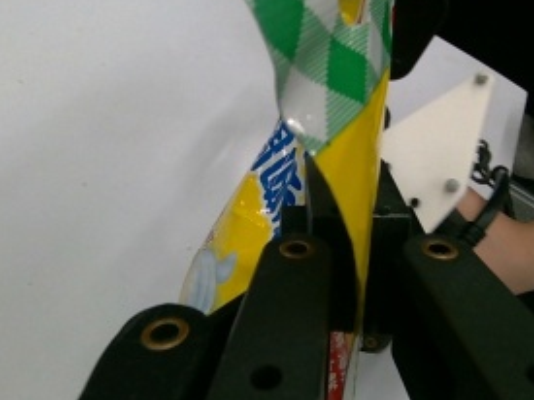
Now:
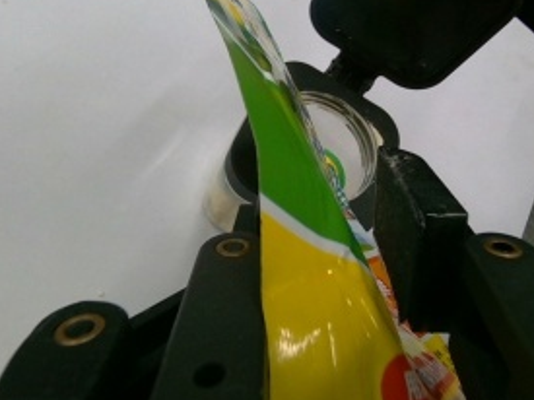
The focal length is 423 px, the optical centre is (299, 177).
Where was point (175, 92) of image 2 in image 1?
[224, 115]
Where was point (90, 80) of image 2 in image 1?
[164, 109]
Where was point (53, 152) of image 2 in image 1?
[145, 155]
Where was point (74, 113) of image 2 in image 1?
[156, 130]
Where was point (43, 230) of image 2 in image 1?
[144, 205]
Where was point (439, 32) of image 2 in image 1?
[403, 35]
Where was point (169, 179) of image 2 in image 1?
[227, 171]
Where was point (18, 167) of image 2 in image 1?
[122, 166]
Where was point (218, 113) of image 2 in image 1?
[256, 127]
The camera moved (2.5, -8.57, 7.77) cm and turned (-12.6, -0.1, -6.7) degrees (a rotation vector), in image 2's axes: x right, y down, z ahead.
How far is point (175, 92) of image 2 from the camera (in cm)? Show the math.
Same point in image 1: (224, 115)
Lens distortion: small
With the camera's turn undone = (224, 115) rotated by (12.6, 0.1, 6.7) degrees = (234, 6)
Parallax in y = 6 - 92 = -86 px
Pixels from centre = 6 - 177 = -171 px
Depth = (focal length × move down - pixels from centre × move ahead) / parallax = (423 × (-8.57) - (-171) × 7.77) / (-86) = (-3625.11 - (-1328.67)) / (-86) = -2296.44 / (-86) = 26.7 cm
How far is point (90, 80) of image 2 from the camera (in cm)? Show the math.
Same point in image 1: (164, 109)
Lens distortion: small
With the camera's turn undone = (164, 109) rotated by (12.6, 0.1, 6.7) degrees = (171, -8)
Parallax in y = -8 - 80 = -88 px
Pixels from centre = -8 - 177 = -185 px
Depth = (focal length × move down - pixels from centre × move ahead) / parallax = (423 × (-8.57) - (-185) × 7.77) / (-88) = (-3625.11 - (-1437.45)) / (-88) = -2187.66 / (-88) = 24.9 cm
